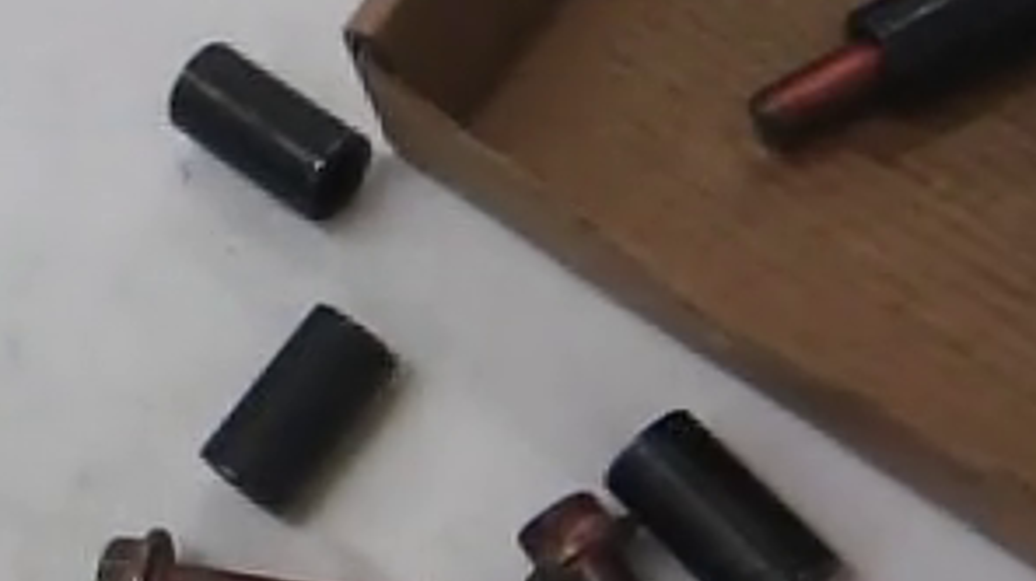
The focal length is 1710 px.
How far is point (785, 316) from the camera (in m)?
0.28
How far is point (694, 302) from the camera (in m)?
0.25
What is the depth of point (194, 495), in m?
0.30
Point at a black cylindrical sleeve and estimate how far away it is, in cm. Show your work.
Pixel: (302, 404)
Edges: (241, 490), (367, 331)
Size in pixels = sqrt((367 - 241)^2 + (490 - 331)^2) = 203 px
Actual size ≈ 3.3 cm
Depth = focal length * actual size / size in pixels = 1710 * 3.3 / 203 = 27.8 cm
